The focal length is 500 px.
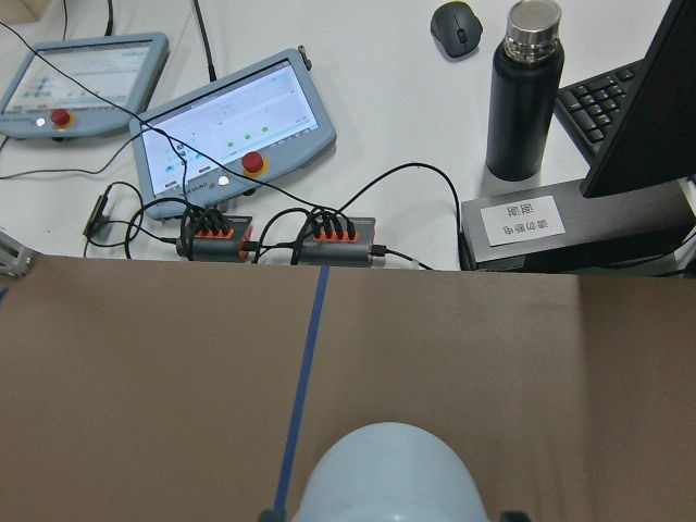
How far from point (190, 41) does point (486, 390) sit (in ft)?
2.656

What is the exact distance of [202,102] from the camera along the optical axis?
797 millimetres

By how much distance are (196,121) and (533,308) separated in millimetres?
577

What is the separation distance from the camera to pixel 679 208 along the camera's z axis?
52.2 cm

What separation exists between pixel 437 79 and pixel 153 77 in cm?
48.5

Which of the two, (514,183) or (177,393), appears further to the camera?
(514,183)

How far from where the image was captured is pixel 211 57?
87.6cm

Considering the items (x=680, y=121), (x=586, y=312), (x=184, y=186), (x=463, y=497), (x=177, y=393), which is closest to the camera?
(x=463, y=497)

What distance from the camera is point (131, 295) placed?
1.870 feet

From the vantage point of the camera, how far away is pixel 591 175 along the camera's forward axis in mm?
448

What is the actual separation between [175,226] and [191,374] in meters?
0.284

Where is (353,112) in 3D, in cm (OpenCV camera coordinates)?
(0.7, -22.2, 76.1)

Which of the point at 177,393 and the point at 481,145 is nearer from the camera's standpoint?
the point at 177,393

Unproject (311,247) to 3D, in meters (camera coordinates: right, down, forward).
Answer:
(-0.047, -0.015, 0.632)

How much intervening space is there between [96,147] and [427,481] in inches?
33.69

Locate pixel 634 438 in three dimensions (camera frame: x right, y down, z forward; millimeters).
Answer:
(233, 146, 409)

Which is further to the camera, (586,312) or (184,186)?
(184,186)

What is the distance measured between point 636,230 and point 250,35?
2.308 ft

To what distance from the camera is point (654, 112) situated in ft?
1.213

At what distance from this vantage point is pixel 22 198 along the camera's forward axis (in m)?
0.826

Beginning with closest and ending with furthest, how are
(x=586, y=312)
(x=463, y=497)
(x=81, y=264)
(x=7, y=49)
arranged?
(x=463, y=497) < (x=586, y=312) < (x=81, y=264) < (x=7, y=49)

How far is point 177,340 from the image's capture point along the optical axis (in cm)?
53.3

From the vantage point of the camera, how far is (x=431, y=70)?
30.23 inches
